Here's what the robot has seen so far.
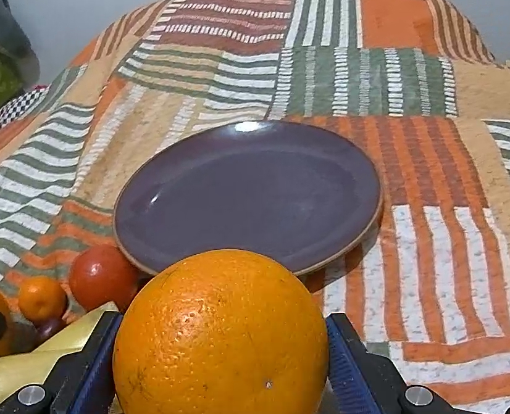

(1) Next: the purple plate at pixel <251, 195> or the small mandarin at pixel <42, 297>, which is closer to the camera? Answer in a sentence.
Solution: Pretty sure it's the small mandarin.
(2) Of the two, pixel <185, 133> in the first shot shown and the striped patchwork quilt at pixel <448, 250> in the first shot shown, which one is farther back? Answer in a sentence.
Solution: Pixel <185, 133> in the first shot shown is the farther one.
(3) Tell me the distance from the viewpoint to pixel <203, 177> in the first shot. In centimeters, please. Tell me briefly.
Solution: Maybe 31.1 cm.
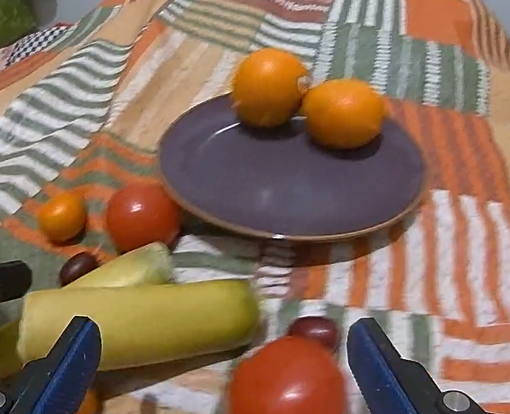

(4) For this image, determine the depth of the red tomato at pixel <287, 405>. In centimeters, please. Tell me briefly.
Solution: Roughly 12.2 cm.
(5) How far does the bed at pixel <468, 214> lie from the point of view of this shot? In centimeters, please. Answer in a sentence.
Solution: The camera is 23.9 cm from the bed at pixel <468, 214>.
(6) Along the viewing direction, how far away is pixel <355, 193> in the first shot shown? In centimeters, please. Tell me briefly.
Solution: 26.0 cm or so.
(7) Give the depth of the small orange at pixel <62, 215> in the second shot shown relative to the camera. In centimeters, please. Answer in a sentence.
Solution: That's 22.6 cm.
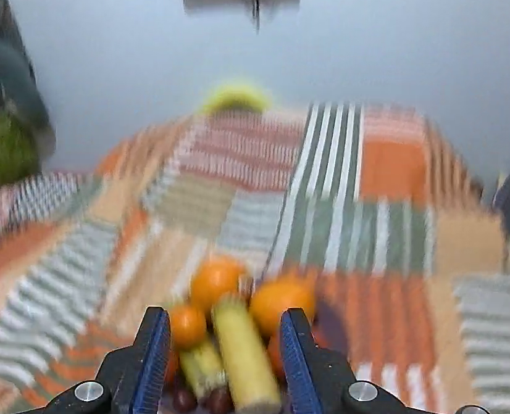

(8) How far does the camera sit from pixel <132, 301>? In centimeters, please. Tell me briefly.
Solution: About 39.9 cm.
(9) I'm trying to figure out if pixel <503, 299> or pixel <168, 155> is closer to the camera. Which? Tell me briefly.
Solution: Looks like pixel <503, 299>.
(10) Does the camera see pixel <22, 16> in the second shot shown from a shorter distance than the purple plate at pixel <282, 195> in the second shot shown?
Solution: nope
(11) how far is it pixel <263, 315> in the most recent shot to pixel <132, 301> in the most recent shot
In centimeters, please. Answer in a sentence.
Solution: It's about 15.6 cm.
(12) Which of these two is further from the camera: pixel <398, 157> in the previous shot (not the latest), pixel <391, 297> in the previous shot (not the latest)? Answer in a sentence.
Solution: Pixel <398, 157> in the previous shot (not the latest) sits farther back.
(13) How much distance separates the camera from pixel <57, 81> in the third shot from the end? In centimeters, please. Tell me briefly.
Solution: Looks like 53.4 cm.
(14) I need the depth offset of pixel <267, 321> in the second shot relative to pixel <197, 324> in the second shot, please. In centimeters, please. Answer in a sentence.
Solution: Pixel <267, 321> in the second shot sits 3.3 cm further back.
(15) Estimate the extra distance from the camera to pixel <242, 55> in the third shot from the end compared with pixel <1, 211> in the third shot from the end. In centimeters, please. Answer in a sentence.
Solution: That's about 15.0 cm.
